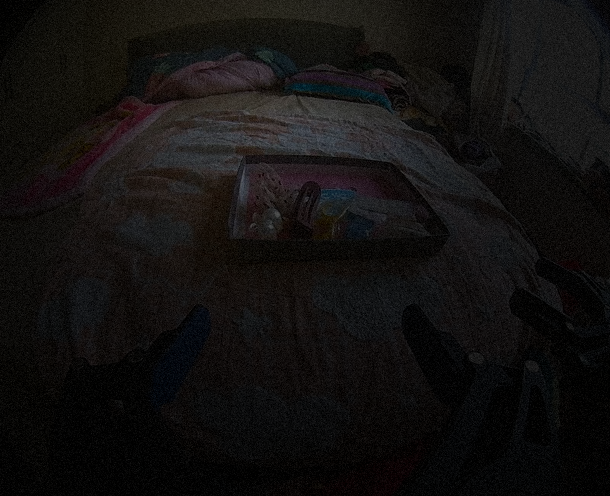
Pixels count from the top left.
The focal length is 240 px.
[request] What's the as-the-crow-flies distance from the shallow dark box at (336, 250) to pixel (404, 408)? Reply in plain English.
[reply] Straight-line distance, the shallow dark box at (336, 250) to pixel (404, 408): 20.0 centimetres.
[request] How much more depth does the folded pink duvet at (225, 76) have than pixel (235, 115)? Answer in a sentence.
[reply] The additional distance from the camera to the folded pink duvet at (225, 76), beyond pixel (235, 115), is 33.5 centimetres.
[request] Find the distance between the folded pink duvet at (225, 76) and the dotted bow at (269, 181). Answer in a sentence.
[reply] A straight line from the folded pink duvet at (225, 76) to the dotted bow at (269, 181) would be 112.6 centimetres long.
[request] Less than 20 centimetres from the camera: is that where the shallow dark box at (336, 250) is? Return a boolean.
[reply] false
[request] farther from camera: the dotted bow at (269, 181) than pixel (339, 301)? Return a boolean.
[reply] true
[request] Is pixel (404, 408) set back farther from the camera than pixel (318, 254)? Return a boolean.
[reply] false
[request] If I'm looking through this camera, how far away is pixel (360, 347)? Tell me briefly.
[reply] The distance from the camera to pixel (360, 347) is 22.2 centimetres.
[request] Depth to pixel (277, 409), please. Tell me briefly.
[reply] From the lens, pixel (277, 409) is about 17.9 centimetres away.
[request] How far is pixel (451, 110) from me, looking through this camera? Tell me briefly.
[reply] The camera sees pixel (451, 110) at a depth of 134.8 centimetres.
